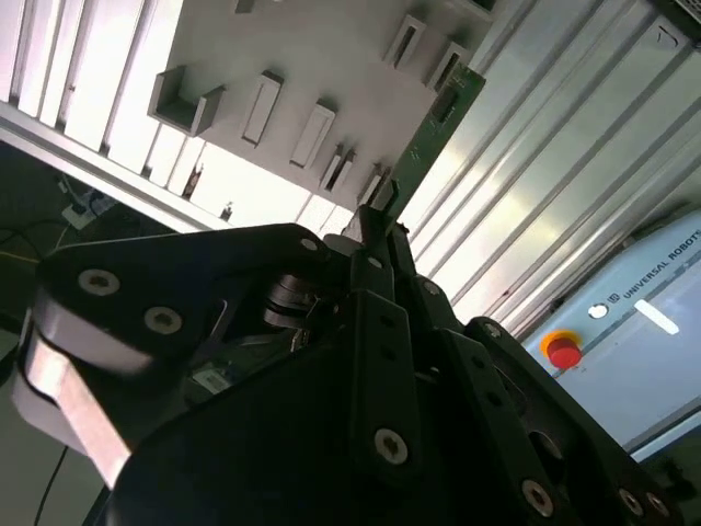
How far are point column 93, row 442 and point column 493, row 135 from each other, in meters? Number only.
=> 0.354
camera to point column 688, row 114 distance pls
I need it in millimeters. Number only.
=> 339
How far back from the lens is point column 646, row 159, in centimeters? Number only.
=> 36.0
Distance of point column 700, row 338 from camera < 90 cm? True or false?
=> True.
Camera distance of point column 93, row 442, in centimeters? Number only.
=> 7.0
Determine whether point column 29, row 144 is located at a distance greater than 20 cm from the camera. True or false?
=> True.
